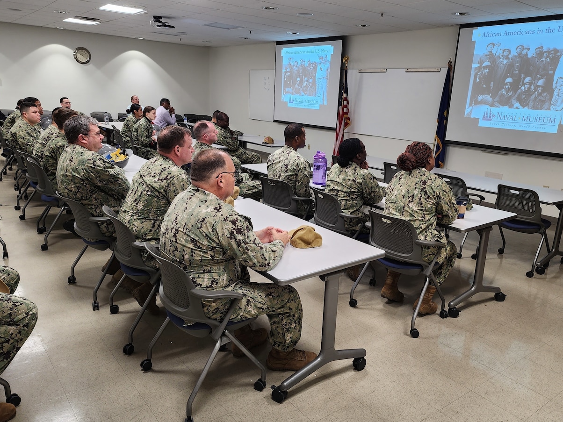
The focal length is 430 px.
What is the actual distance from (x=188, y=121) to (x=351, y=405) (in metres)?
11.3

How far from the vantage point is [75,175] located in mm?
3411

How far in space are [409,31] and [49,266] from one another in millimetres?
6875

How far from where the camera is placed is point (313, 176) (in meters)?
4.58

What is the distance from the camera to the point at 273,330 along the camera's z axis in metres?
2.52

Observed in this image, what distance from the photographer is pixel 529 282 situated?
405 cm

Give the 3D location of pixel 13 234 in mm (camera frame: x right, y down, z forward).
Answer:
(-2940, 262, 4866)

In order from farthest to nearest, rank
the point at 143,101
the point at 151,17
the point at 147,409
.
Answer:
the point at 143,101 > the point at 151,17 > the point at 147,409

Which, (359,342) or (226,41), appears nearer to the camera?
(359,342)

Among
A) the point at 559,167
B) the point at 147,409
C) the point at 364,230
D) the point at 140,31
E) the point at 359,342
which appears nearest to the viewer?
the point at 147,409

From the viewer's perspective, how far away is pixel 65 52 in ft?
38.0

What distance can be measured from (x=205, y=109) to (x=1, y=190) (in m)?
8.28

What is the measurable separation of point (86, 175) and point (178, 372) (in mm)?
1729

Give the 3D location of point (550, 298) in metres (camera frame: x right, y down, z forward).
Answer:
(2.39, 0.78, 3.72)

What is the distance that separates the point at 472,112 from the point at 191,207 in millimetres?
6077

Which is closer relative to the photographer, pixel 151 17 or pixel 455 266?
pixel 455 266

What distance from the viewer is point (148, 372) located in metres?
2.61

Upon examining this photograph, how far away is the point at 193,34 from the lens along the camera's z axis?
10192 mm

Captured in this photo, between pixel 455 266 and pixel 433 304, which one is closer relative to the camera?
pixel 433 304

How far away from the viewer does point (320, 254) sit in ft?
7.89

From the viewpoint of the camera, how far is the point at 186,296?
6.99ft

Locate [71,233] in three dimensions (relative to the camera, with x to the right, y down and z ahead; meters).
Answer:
(-2.42, 0.26, 5.09)

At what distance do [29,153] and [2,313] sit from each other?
4.31 meters
